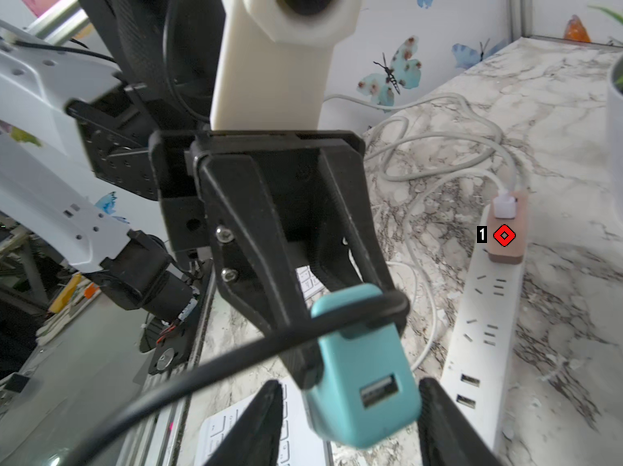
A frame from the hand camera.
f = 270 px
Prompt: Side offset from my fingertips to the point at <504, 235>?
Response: Right by 12.8 centimeters.

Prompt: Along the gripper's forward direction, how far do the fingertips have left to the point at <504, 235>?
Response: 13.6 centimeters.

